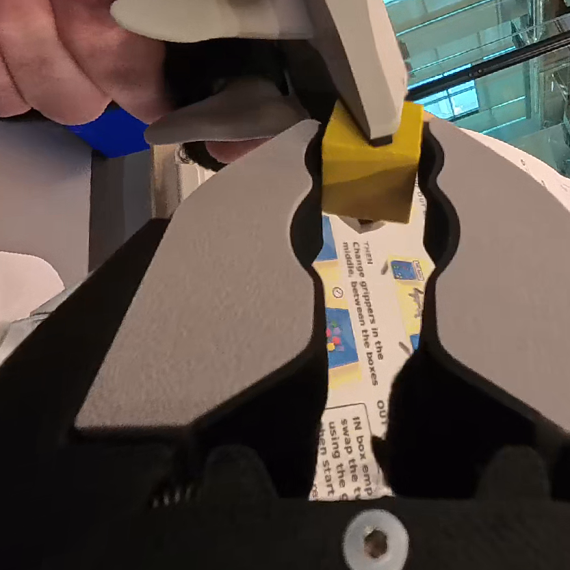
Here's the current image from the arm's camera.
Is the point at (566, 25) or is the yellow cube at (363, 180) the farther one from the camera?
the point at (566, 25)
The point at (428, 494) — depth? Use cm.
25.8 cm
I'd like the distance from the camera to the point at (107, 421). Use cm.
7.3 cm
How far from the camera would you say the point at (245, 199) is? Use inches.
4.0 in
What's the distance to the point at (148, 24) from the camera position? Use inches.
4.9 in
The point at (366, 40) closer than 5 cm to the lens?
no
